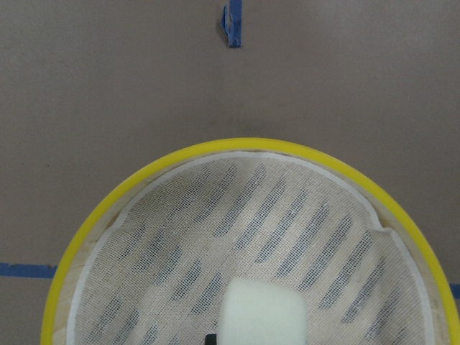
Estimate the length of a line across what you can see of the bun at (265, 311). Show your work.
Physical size ≈ 3.2 cm
Edge pixels: (220, 311), (305, 311)
Size in pixels = 305 - 220 = 85 px
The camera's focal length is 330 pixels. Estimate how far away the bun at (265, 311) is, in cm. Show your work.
Distance = focal length * physical size / size in pixels = 330 * 3.2 / 85 = 12.4 cm
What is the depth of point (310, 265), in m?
0.208
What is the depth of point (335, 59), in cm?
24.8
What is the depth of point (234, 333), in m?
0.118
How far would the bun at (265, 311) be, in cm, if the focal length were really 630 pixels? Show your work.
Distance = focal length * physical size / size in pixels = 630 * 3.2 / 85 = 23.7 cm
